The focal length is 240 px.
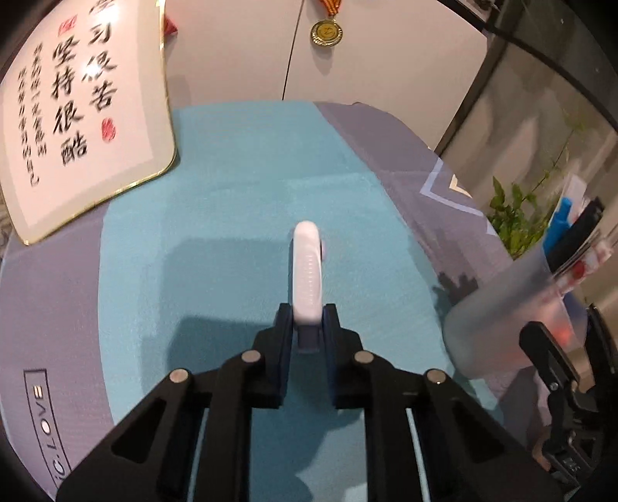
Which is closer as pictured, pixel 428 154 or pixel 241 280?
pixel 241 280

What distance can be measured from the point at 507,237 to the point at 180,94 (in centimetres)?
74.6

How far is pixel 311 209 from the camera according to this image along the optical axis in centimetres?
18.4

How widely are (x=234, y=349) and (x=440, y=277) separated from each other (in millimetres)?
165

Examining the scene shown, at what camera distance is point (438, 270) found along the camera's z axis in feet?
0.593

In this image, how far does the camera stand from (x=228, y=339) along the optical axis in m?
0.121

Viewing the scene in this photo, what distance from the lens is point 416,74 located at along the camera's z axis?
17.00 inches

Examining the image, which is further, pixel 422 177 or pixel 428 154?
pixel 428 154

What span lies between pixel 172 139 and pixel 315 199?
0.450 ft

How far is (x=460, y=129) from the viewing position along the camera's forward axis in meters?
0.620

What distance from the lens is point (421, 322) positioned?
5.96 inches

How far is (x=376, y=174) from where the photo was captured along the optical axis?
23.0cm

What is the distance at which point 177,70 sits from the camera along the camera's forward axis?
0.996ft

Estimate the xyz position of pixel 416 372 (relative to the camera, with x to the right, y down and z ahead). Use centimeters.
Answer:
(7.0, 7.9, 13.0)

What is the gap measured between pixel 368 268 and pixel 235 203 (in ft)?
0.362

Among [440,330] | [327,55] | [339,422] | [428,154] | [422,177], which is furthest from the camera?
[327,55]

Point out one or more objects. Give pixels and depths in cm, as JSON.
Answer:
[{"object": "teal cloth", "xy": [240, 216], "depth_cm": 16.6}, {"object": "white tape roller", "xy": [307, 270], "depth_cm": 12.9}]

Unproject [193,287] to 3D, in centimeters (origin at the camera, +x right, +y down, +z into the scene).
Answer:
(-7.1, 2.1, 13.2)
